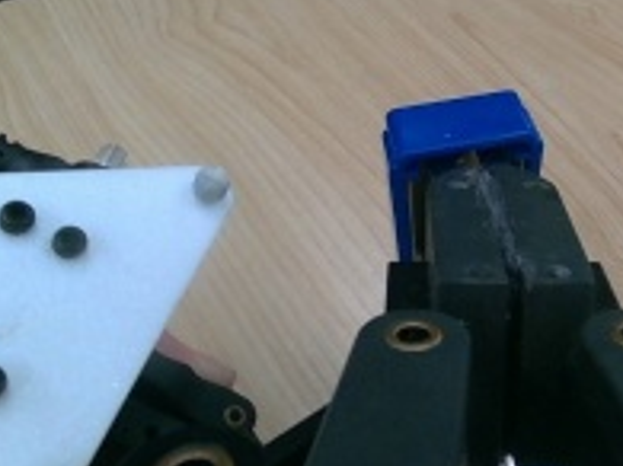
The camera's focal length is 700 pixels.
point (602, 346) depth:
2.5 inches
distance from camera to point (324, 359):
9.4 inches
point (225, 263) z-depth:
10.7 inches
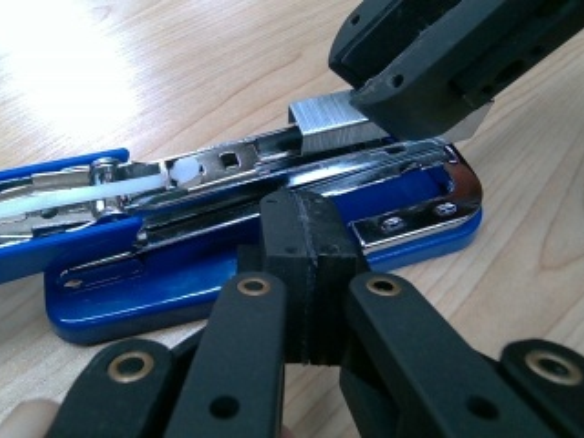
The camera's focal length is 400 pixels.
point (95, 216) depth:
3.5 inches
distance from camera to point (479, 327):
4.6 inches
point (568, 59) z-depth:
7.9 inches
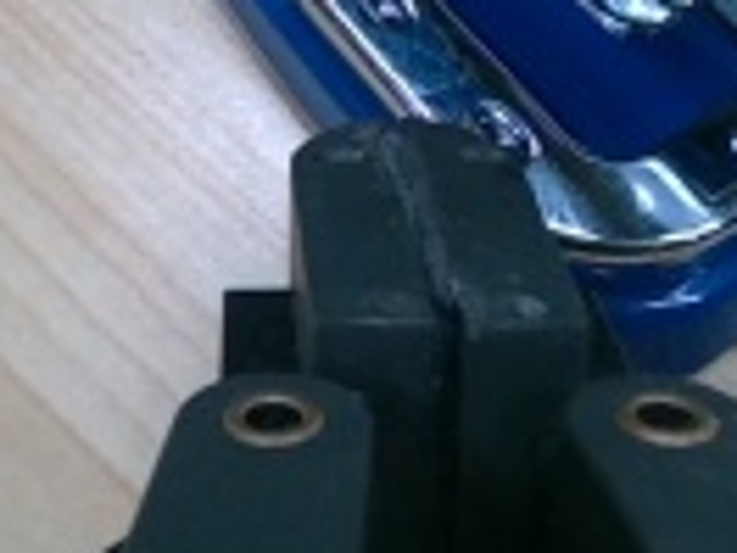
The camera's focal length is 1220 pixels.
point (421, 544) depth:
3.1 inches
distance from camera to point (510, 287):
3.0 inches
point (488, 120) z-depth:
3.8 inches
